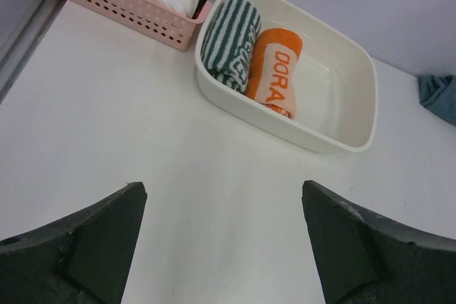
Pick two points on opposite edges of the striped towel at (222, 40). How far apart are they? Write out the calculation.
True size ≈ 8.5 cm
Edges: (206, 37), (253, 48)
Apparent size = √((253 - 206)² + (48 - 37)²) = 48 px
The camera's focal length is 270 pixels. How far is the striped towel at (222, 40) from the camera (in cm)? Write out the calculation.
Distance = focal length × true size / apparent size = 270 × 8.5 / 48 = 47.8 cm
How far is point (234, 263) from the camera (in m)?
0.40
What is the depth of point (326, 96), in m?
0.60
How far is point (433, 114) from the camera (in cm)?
71.3
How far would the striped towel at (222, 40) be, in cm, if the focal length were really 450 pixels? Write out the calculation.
Distance = focal length × true size / apparent size = 450 × 8.5 / 48 = 79.7 cm
